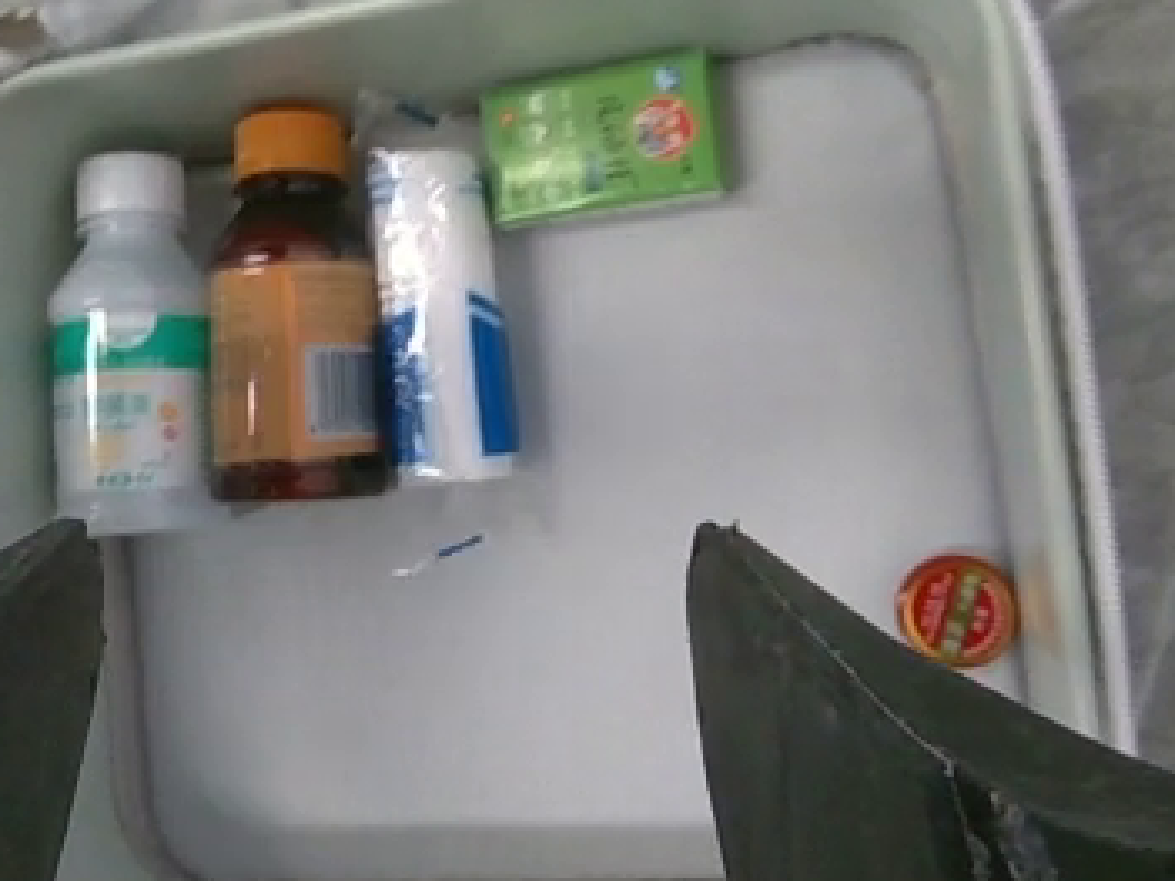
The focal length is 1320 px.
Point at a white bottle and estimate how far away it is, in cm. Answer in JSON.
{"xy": [132, 296], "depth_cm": 33.6}
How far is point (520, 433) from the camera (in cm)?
34.2
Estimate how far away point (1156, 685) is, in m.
0.299
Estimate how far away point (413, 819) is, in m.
0.344
